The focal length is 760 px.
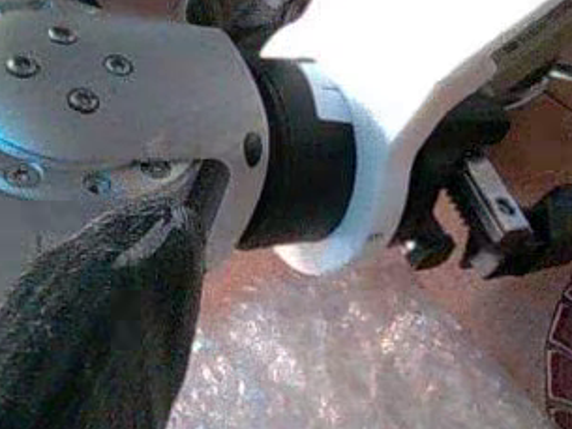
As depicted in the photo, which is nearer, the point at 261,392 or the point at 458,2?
the point at 458,2

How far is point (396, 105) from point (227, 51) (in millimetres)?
37

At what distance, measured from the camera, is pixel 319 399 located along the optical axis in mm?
171

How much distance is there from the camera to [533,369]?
217 mm

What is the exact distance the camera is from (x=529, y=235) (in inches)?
7.11

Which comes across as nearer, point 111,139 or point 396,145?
point 111,139

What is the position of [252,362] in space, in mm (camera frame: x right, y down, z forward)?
(-8, 35, 182)

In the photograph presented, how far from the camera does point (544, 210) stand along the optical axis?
187mm

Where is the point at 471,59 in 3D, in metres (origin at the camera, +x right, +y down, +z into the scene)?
(0.038, -0.032, 0.149)

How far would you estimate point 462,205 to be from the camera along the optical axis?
0.607ft

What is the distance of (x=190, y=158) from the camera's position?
144mm

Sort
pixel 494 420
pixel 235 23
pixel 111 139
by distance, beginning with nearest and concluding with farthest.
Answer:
pixel 111 139, pixel 494 420, pixel 235 23

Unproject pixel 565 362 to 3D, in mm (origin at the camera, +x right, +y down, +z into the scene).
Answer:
(86, 46, 223)

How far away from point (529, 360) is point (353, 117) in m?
0.102

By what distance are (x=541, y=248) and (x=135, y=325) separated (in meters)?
0.135

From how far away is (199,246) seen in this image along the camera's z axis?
3.92 inches

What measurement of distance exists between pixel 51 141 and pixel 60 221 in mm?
14

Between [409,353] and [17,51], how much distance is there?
103 mm

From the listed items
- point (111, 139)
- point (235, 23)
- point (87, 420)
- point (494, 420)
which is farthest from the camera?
point (235, 23)

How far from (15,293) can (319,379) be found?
0.109 meters

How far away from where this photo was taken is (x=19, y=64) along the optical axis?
0.138m

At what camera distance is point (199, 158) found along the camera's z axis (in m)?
0.145

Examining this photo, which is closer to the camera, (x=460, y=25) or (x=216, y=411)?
(x=460, y=25)
